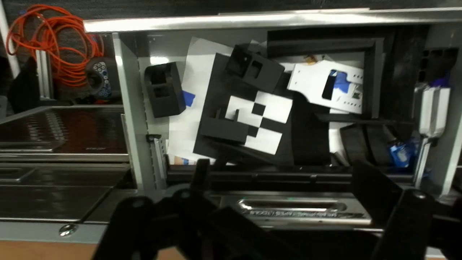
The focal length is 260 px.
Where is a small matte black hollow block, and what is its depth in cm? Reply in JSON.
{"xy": [162, 82], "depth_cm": 41.6}
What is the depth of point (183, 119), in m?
0.475
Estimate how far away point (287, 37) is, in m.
0.385
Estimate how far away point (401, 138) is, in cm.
39.7
